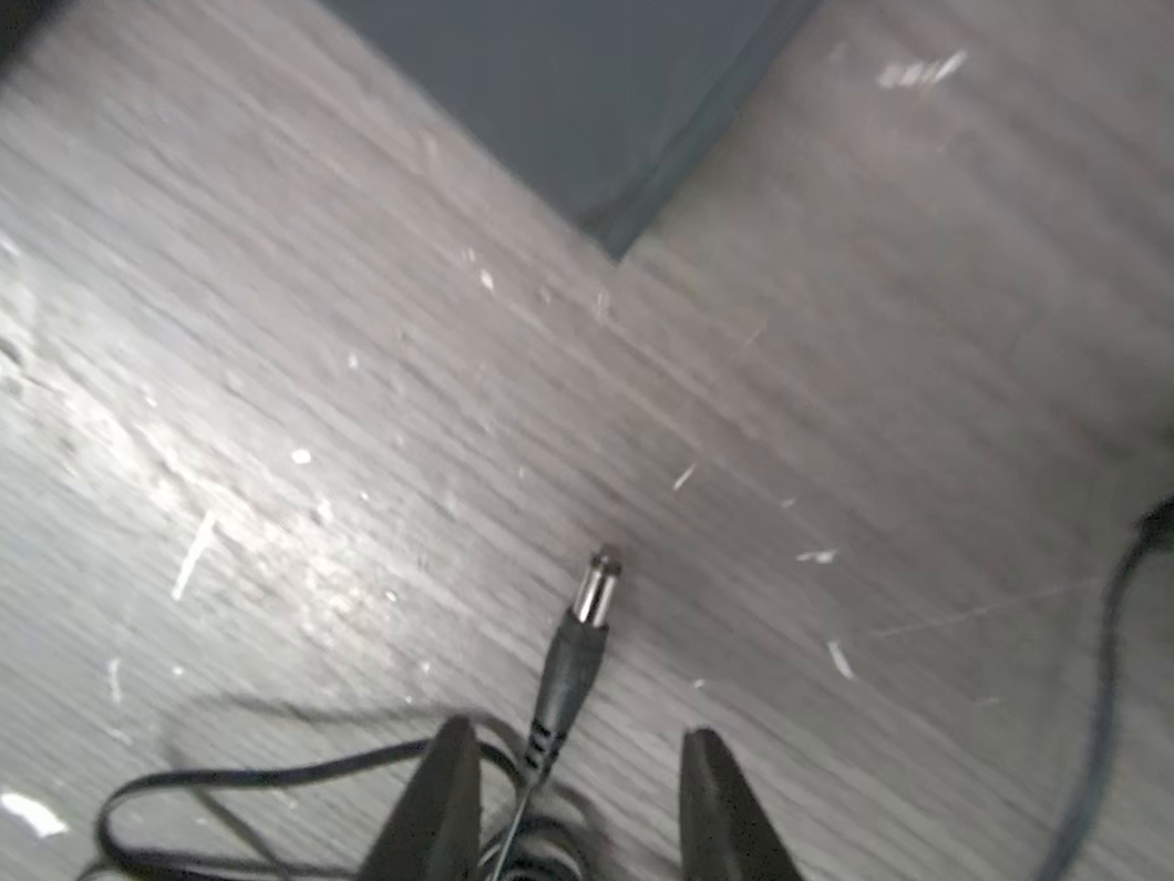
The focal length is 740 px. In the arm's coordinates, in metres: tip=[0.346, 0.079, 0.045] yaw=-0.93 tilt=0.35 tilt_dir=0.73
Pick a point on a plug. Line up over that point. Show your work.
Plug: pixel (589, 600)
Going straight down, the gripper lands at: (579, 639)
Gap right in the picture ≈ 0.001 m
Gap up in the picture ≈ 0.007 m
Picture right, in the arm's axes = (cos(yaw), sin(yaw)) = (cos(-0.93), sin(-0.93)) = (0.598, -0.802)
Picture up, in the arm's axes = (-sin(yaw), cos(yaw)) = (0.802, 0.598)
Move = gap right × picture right + gap up × picture up = 0.001 × (0.598, -0.802) + 0.007 × (0.802, 0.598) = (0.006, 0.003) m
Target = tip + move = (0.346, 0.079) + (0.006, 0.003) = (0.352, 0.082) m
Distance to move = √(0.006² + 0.003²) = 0.007 m
Lined up before the move (within 0.02 m)? 0.007 < 0.02, so yes
